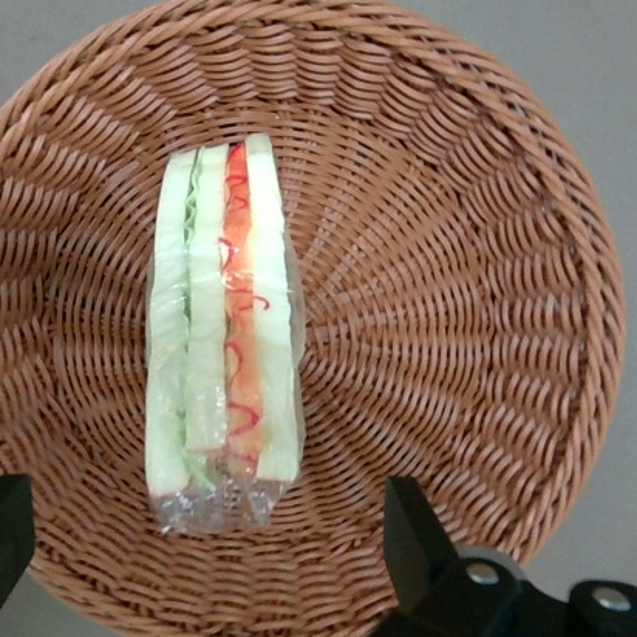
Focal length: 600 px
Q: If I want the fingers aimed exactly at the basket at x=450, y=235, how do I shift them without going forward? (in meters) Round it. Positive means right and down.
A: +0.10, -0.06
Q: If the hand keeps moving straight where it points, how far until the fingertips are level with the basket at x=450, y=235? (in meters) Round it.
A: 0.13
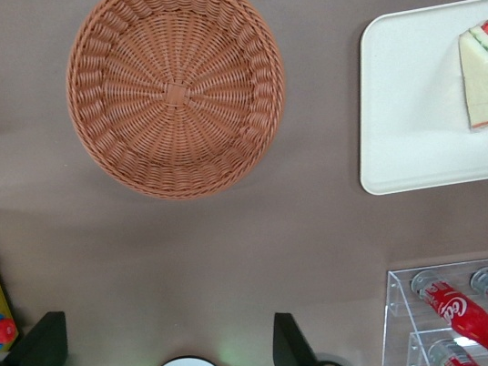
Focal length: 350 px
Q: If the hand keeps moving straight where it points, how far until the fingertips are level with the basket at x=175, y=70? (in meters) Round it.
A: 0.37
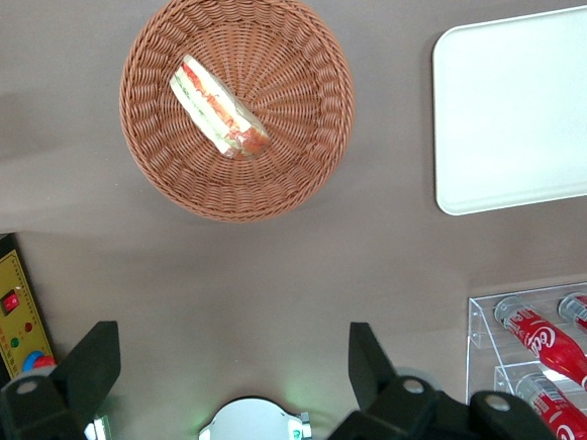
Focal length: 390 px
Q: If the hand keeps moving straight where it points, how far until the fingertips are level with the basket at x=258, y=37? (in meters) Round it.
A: 0.38
